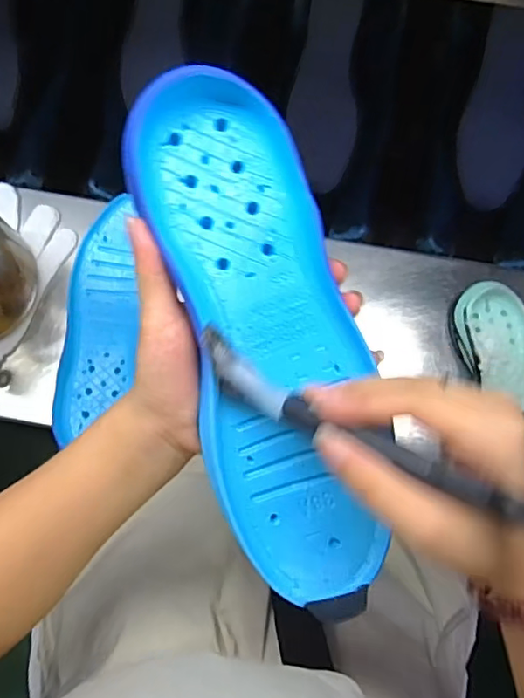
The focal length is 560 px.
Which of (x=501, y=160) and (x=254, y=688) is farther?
(x=501, y=160)

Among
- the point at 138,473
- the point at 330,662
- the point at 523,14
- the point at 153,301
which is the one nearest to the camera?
the point at 153,301

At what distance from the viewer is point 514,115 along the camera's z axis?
0.619 meters

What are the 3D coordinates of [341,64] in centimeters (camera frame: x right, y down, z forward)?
(8.5, -30.8, 60.4)

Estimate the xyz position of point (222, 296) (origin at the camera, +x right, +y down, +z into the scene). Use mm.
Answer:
(-20, -26, 281)

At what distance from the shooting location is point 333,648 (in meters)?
0.382

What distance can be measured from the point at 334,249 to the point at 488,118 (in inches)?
9.00

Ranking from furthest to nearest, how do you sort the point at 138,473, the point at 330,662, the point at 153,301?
the point at 330,662 > the point at 138,473 > the point at 153,301

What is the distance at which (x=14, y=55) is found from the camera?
0.620m

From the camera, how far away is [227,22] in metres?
0.661

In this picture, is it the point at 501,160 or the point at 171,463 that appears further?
the point at 501,160

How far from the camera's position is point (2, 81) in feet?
2.057

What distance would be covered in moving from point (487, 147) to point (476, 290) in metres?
0.189

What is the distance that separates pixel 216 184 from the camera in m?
0.281

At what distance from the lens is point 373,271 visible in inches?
22.95

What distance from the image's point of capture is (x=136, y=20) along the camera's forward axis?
618 millimetres

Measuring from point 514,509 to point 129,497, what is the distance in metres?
0.199

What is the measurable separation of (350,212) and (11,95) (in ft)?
1.328

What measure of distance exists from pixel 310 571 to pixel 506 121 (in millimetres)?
551

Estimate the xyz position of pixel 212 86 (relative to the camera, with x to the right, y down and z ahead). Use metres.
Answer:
(-0.024, -0.125, 0.267)

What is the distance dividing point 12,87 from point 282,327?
529 millimetres

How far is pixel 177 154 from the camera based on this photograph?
0.276 m
